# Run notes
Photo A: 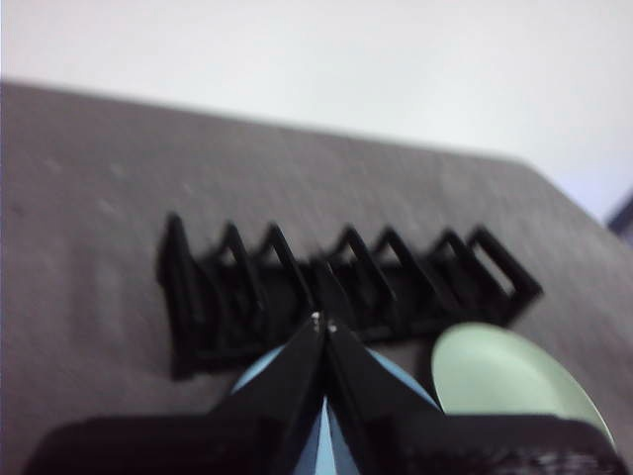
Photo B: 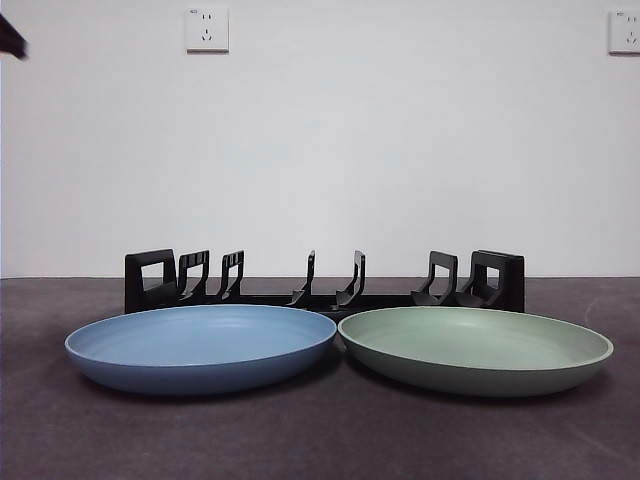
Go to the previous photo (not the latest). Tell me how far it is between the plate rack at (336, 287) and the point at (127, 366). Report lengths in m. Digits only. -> 0.217
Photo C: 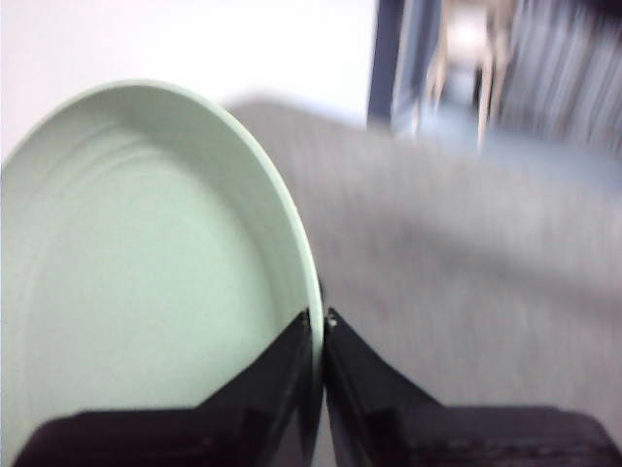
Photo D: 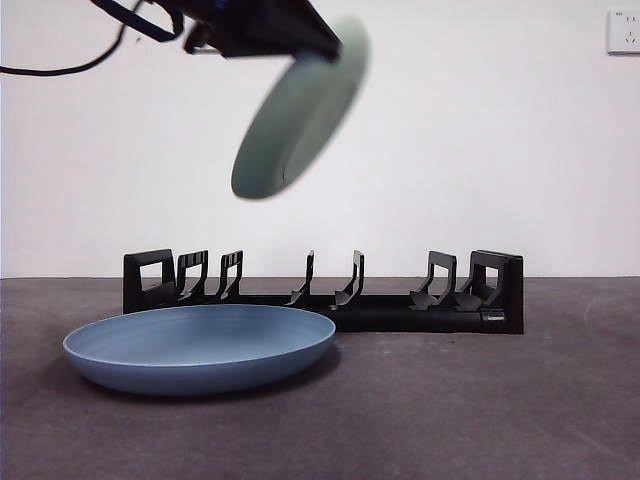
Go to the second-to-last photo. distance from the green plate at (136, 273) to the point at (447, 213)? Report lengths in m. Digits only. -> 0.569
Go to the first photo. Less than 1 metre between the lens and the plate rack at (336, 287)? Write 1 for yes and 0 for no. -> 1
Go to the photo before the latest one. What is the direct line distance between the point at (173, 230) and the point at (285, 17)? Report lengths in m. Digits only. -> 0.986
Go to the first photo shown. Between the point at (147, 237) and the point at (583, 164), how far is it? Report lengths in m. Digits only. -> 1.207
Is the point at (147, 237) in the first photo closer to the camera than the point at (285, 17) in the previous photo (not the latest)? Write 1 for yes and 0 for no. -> 1
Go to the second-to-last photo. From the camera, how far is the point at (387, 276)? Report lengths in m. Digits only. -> 0.547
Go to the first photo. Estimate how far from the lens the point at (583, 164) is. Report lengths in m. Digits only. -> 1.252
